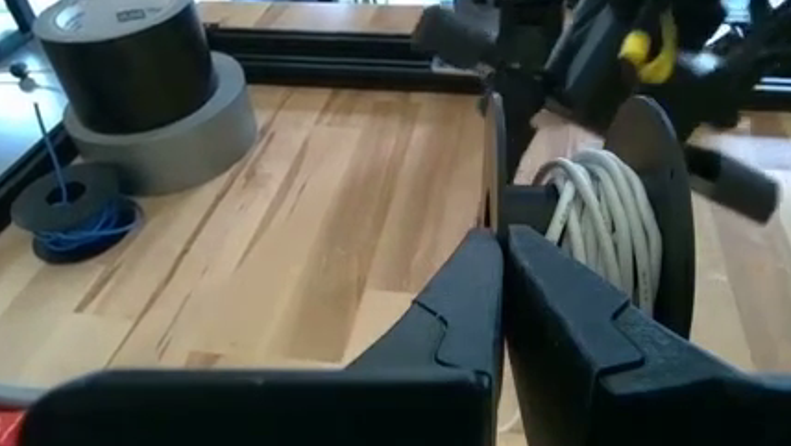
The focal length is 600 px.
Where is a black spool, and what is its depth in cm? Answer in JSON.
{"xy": [119, 32], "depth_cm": 39.5}
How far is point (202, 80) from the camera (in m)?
0.45
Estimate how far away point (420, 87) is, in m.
0.55
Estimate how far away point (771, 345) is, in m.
0.33
